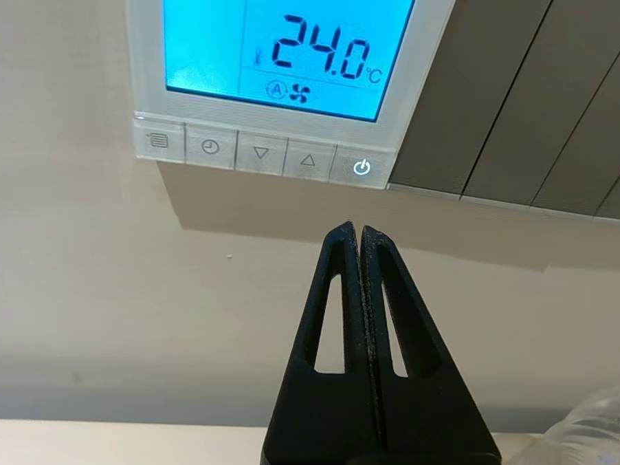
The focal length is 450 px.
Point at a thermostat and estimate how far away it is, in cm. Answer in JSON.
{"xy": [276, 81], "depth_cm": 13.1}
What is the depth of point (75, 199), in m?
0.175
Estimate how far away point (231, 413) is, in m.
0.301
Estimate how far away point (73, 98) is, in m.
0.147
